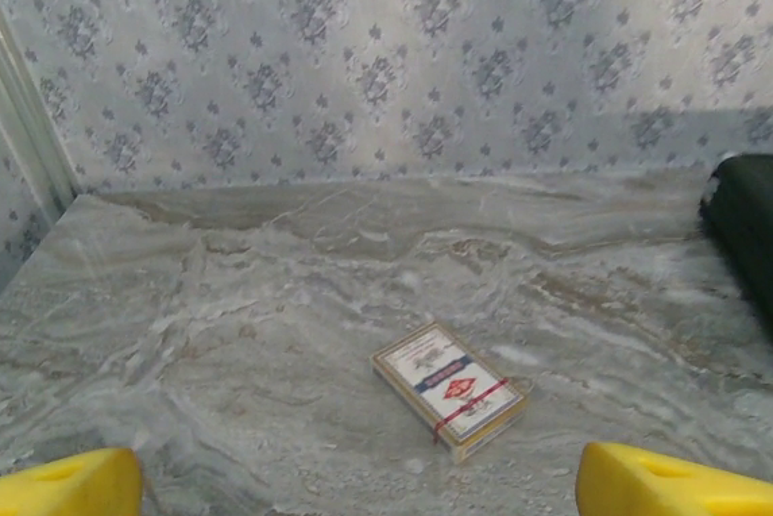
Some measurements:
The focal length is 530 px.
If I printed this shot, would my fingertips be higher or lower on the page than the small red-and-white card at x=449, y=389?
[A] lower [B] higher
[A]
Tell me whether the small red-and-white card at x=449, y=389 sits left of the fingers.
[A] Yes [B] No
[B]
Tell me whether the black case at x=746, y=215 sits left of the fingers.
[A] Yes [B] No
[B]
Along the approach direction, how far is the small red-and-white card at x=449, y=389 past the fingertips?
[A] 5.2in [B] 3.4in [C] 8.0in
[C]
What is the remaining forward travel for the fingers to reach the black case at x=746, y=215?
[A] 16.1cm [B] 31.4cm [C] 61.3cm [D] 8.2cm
[B]
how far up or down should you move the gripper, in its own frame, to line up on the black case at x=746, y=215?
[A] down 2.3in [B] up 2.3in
[A]
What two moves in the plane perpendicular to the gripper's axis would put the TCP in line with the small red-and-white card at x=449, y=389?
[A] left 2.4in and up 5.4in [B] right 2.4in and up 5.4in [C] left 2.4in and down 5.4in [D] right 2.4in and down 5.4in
[D]
